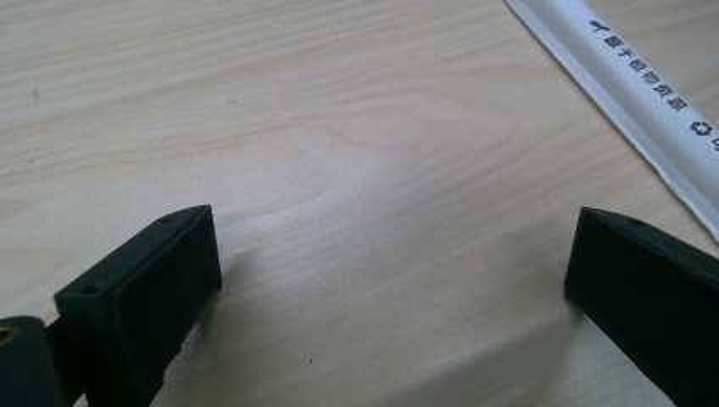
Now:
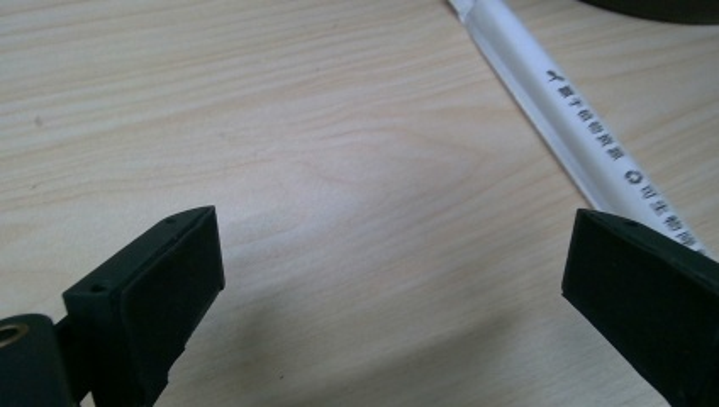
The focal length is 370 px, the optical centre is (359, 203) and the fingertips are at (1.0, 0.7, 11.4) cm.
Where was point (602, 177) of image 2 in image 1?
[663, 130]
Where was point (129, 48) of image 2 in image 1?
[132, 17]
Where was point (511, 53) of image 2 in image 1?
[547, 7]
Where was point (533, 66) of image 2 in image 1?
[573, 18]
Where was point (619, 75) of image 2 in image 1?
[666, 28]
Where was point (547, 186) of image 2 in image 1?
[597, 145]
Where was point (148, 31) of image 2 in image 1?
out of view
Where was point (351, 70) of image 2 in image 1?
[372, 32]
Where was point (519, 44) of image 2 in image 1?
out of view
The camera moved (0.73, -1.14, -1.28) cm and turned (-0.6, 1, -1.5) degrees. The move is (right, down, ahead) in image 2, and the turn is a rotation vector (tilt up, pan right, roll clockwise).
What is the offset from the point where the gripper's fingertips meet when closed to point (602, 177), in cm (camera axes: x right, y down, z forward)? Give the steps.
Match in image 1: (663, 130)
Lens distortion: small
Corrected for the turn = (663, 130) rotated by (0.6, -1, 1.5) degrees = (655, 135)
Parallax in x = 655 − 602 = 53 px
Pixels from centre = 655 − 359 = 296 px
Depth = (focal length × move right − pixels from centre × move ahead) / parallax = (370 × 0.73 − 296 × (-1.28)) / 53 = (270.1 − (-378.88)) / 53 = 648.98 / 53 = 12.2 cm
Right of the camera = (x − centre x) × depth / focal length = (602 − 359) × 12.2 / 370 = 8.0 cm
Down from the camera = (y − centre y) × depth / focal length = (177 − 203) × 12.2 / 370 = -0.9 cm
Offset = (right, down, depth) − fingertips = (8.0, -0.9, 12.2) − (1.0, 0.7, 11.4) = (7.0, -1.6, 0.8) cm
Between the fingers? no
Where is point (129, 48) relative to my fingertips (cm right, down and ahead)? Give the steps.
Match in image 1: (132, 17)
Lens distortion: small
Corrected for the turn = (132, 17) rotated by (0.6, -1, 1.5) degrees = (127, 4)
Parallax in y = 4 − 48 = -44 px
Pixels from centre = 4 − 203 = -199 px
Depth = (focal length × move down − pixels from centre × move ahead) / parallax = (370 × (-1.14) − (-199) × (-1.28)) / (-44) = (-421.8 − 254.72) / (-44) = -676.52 / (-44) = 15.4 cm
Right of the camera ≈ -9.7 cm
Down from the camera ≈ -6.6 cm
Offset = (right, down, depth) − fingertips = (-9.7, -6.6, 15.4) − (1.0, 0.7, 11.4) = (-10.7, -7.3, 4.0) cm
Between the fingers? no
